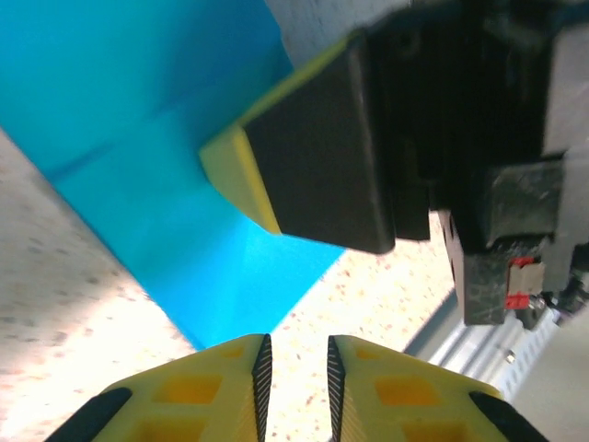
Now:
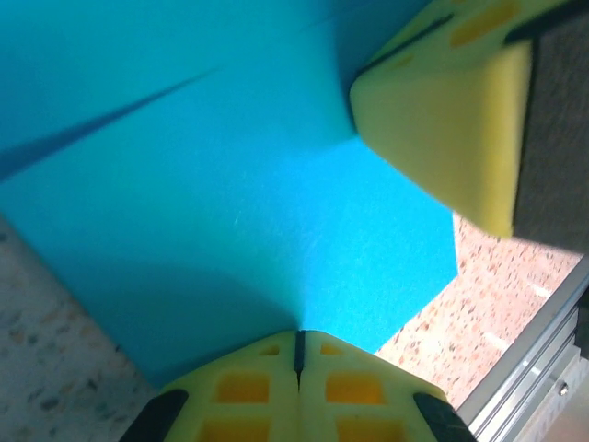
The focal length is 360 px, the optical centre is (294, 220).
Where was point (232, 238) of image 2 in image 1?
[192, 191]
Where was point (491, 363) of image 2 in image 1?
[422, 319]
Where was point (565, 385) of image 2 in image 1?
[511, 353]
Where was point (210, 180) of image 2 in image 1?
[177, 157]
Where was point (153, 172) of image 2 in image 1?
[146, 152]
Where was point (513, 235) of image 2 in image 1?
moved
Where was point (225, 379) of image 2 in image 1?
on the gripper
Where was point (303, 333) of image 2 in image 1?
on the gripper
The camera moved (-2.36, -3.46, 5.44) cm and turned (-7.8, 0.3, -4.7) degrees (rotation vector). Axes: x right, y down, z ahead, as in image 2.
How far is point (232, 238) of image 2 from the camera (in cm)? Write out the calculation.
In image 1: (192, 191)
Lens distortion: small
Without the rotation = (192, 191) rotated by (7.8, -0.3, 4.7) degrees = (192, 132)
Parallax in y = 132 - 238 = -106 px
Pixels from centre = 132 - 220 = -88 px
Depth = (focal length * move down - pixels from centre * move ahead) / parallax = (360 * (-3.46) - (-88) * 5.44) / (-106) = (-1245.6 - (-478.72)) / (-106) = -766.88 / (-106) = 7.2 cm
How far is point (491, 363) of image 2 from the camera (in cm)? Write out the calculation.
In image 1: (422, 319)
Lens distortion: small
Without the rotation = (422, 319) rotated by (7.8, -0.3, 4.7) degrees = (410, 277)
Parallax in y = 277 - 363 = -86 px
Pixels from centre = 277 - 220 = 57 px
Depth = (focal length * move down - pixels from centre * move ahead) / parallax = (360 * (-3.46) - 57 * 5.44) / (-86) = (-1245.6 - 310.08) / (-86) = -1555.68 / (-86) = 18.1 cm
